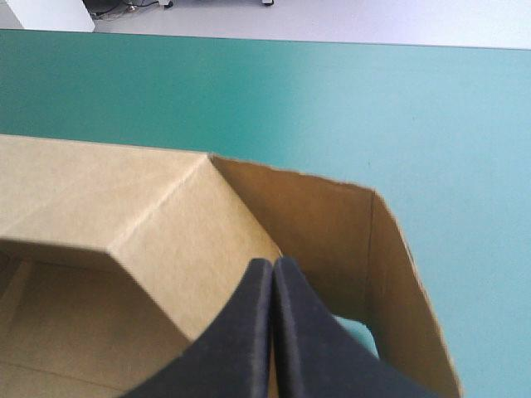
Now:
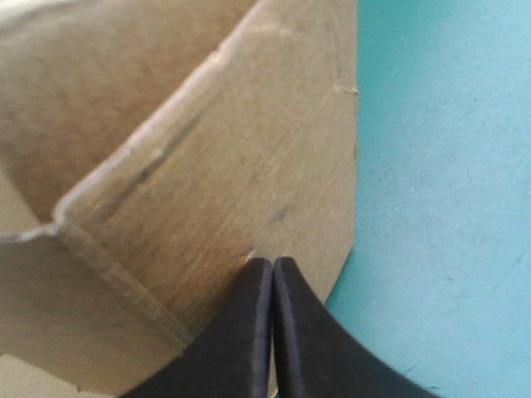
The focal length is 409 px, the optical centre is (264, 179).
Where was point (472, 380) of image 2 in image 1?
out of view
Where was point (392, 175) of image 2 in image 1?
hidden
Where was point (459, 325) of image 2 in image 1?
hidden
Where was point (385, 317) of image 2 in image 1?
hidden
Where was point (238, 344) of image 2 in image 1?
on the gripper
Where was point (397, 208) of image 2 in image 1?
hidden
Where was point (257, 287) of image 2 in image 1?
on the gripper
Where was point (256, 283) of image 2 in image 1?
on the gripper
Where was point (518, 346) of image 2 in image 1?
hidden
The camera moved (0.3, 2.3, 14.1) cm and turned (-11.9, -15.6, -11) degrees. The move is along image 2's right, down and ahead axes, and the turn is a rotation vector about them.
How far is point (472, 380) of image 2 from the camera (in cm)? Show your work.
In image 1: out of view, so can't triangulate
Estimated depth ≈ 20.7 cm
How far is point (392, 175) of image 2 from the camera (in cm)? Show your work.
In image 1: hidden, so can't triangulate
Estimated depth ≈ 26.5 cm
